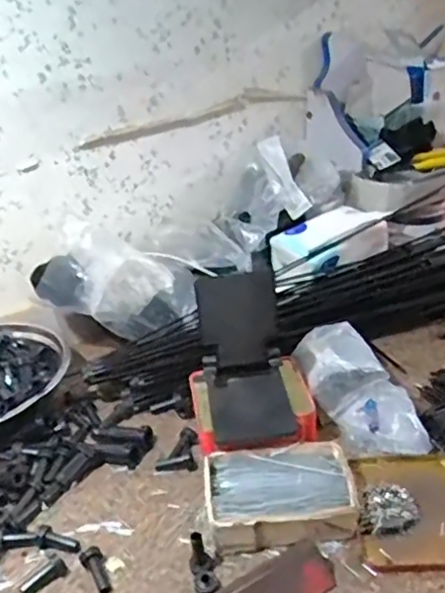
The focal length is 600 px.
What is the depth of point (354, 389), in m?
0.629
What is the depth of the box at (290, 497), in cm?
54.1
